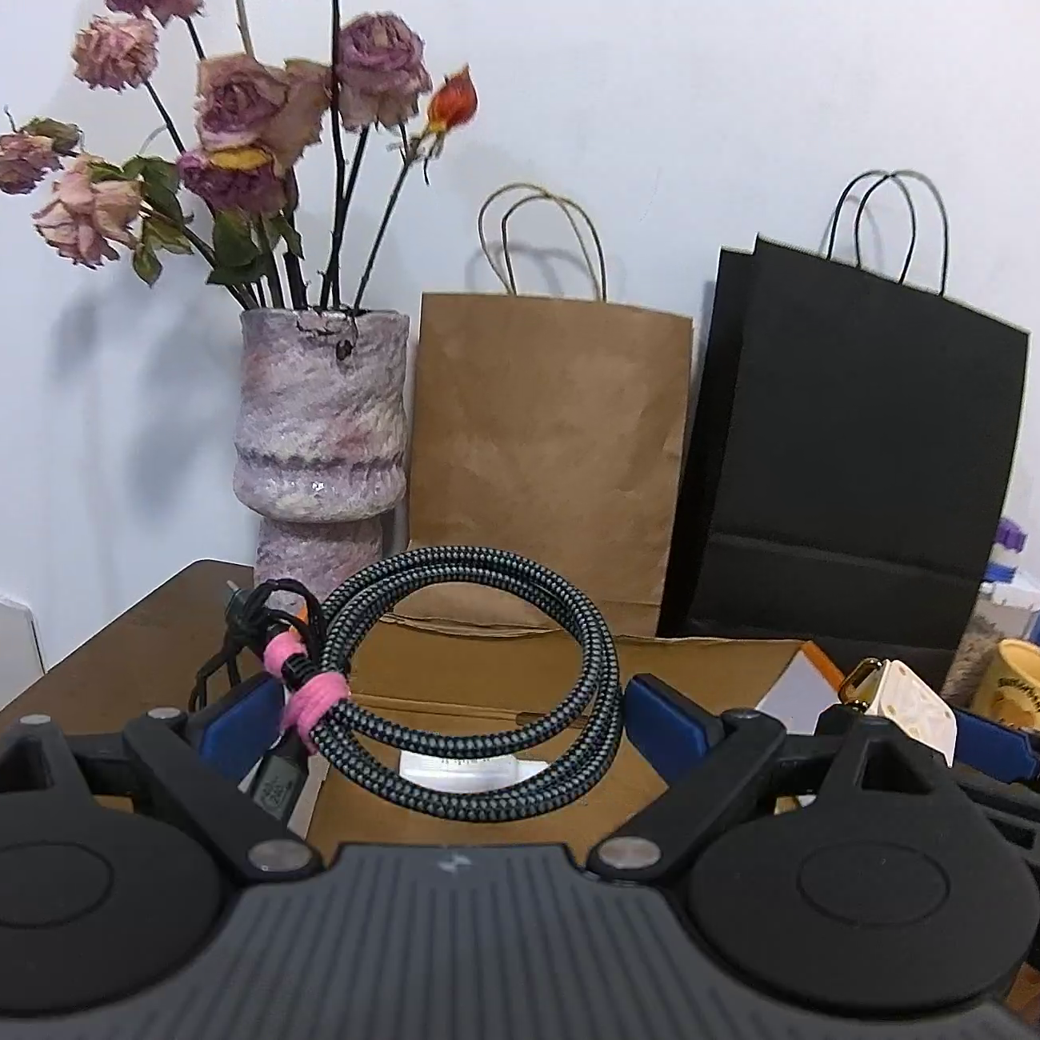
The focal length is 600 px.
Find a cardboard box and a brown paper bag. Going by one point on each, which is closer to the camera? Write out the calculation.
Cardboard box: pixel (418, 677), depth ~ 36.2 cm
Brown paper bag: pixel (550, 410), depth ~ 41.6 cm
Comparison: 36.2 < 41.6
Closer: cardboard box
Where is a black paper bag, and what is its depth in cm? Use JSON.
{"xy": [853, 446], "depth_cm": 33.5}
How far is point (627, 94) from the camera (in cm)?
37.3
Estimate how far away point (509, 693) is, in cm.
36.5
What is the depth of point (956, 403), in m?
0.304
